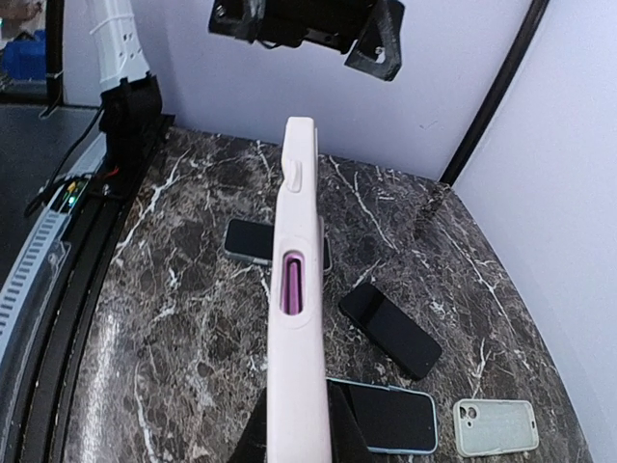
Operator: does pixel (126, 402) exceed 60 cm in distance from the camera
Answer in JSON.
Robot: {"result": false}
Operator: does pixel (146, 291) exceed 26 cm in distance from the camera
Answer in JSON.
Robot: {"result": true}
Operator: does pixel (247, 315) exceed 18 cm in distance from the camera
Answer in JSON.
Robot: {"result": true}
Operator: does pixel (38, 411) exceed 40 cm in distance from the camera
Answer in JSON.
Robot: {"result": false}
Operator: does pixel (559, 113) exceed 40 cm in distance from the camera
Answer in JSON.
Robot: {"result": true}
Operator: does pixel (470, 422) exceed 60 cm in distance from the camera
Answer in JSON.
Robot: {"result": false}
